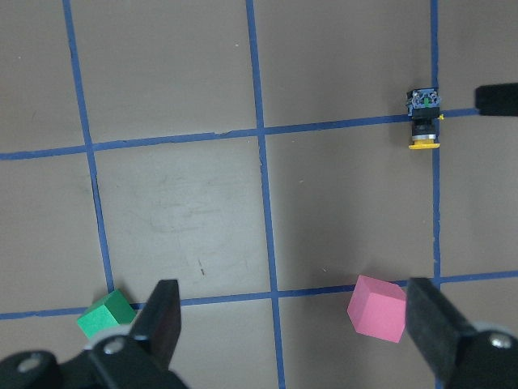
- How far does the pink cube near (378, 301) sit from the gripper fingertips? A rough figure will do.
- 15 inches
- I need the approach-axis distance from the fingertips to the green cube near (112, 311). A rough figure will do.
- 13 inches
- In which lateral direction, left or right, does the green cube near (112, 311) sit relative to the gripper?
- Left
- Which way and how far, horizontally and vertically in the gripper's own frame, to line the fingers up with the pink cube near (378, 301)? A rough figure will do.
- 5 inches right and 7 inches down
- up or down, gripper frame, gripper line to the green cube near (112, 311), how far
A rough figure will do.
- 8 inches down
